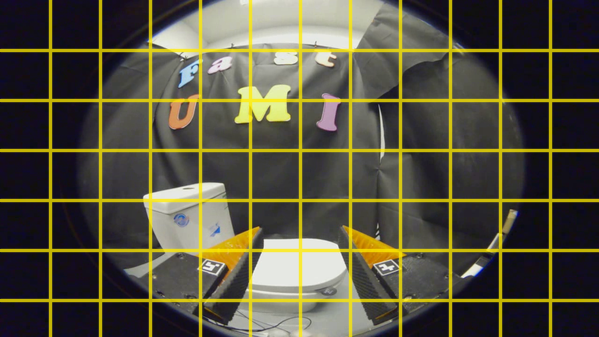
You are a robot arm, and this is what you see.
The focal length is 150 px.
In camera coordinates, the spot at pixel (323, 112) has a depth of 1041 millimeters.
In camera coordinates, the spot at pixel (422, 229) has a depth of 570 millimeters.
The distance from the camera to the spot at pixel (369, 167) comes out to 1048 millimeters.
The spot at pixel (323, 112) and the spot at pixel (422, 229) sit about 1111 millimeters from each other.
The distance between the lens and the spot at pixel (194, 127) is 960 millimeters.
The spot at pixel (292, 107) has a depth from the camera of 1025 millimeters.
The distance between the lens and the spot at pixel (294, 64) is 979 millimeters.
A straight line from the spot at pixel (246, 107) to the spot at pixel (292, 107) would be 351 millimeters long.
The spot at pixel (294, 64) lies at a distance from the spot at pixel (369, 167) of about 1171 millimeters.
